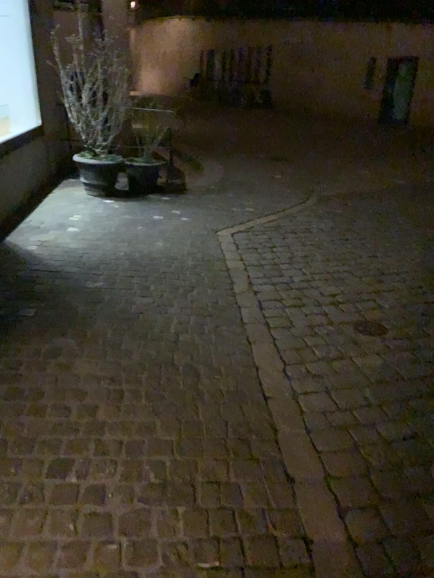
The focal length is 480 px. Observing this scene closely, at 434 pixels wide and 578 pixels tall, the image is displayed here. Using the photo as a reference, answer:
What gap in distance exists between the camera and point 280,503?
1.66 meters

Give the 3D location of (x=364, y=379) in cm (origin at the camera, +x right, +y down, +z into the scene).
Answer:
(73, 48, 238)

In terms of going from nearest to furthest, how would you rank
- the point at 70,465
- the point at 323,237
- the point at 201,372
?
the point at 70,465 → the point at 201,372 → the point at 323,237

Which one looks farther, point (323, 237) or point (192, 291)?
point (323, 237)

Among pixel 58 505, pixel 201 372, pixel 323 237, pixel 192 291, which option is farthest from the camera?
pixel 323 237

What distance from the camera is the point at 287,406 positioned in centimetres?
216

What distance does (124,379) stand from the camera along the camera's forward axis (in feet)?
7.34

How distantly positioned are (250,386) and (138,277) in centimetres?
139

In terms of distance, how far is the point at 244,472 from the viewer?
1.78 meters

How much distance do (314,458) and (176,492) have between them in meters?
0.56

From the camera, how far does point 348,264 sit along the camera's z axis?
3904 mm

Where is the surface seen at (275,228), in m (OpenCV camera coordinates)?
(0.60, -0.55, 4.79)

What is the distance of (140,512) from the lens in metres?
1.58

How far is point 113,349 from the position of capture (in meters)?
2.46

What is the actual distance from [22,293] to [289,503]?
206 cm

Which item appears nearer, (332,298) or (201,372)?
(201,372)

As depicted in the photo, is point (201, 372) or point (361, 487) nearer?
point (361, 487)

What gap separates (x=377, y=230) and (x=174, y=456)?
3664 millimetres

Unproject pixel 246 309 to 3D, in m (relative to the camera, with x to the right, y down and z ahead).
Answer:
(0.19, 0.17, 3.06)

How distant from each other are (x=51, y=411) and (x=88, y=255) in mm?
1873

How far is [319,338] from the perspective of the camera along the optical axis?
275 centimetres

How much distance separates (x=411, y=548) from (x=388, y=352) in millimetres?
1245

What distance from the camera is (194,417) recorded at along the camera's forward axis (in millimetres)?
2037
